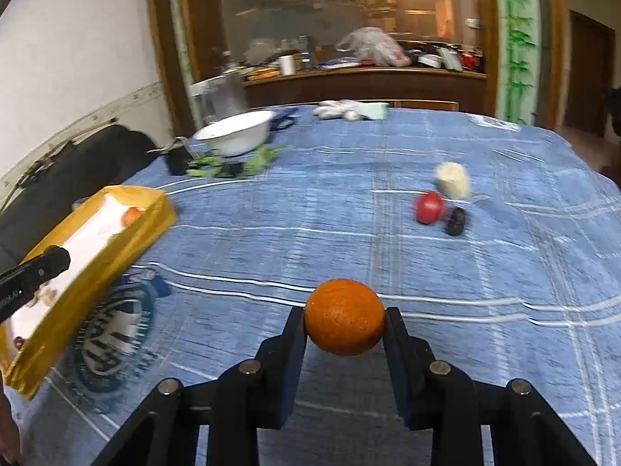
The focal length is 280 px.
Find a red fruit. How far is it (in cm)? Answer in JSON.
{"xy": [429, 204], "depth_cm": 23.9}
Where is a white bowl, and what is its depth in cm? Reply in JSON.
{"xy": [240, 133], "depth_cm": 40.2}
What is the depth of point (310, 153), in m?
0.400
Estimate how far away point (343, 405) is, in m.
0.135
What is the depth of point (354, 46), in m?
0.816
